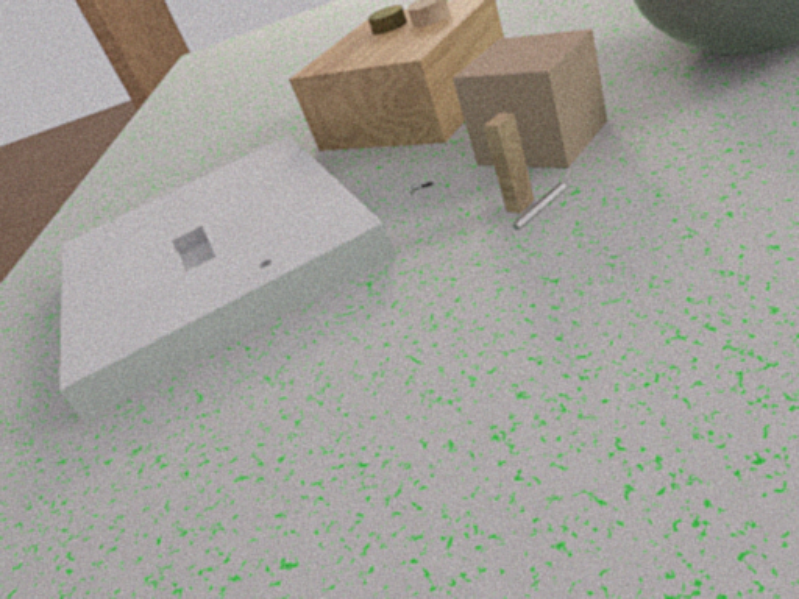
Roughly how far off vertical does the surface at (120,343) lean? 90 deg
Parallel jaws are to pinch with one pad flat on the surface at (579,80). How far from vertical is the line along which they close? 90 deg
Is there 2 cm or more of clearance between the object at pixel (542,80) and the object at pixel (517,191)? yes
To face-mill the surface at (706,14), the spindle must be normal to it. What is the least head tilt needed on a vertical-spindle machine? 71 deg
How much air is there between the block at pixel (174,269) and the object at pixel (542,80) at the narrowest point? 9 cm
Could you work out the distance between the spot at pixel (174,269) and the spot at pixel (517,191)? 21 cm
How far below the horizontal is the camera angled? 34 deg
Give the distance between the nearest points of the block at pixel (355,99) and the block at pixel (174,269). 2 cm
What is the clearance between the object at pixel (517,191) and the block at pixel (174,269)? 7 cm
